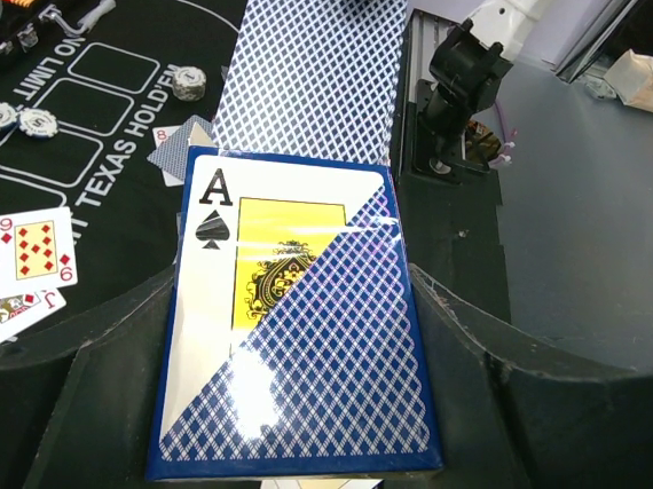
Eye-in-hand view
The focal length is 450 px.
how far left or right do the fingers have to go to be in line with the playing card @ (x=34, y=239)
Left by 260 millimetres.
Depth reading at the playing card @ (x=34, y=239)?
416 millimetres.
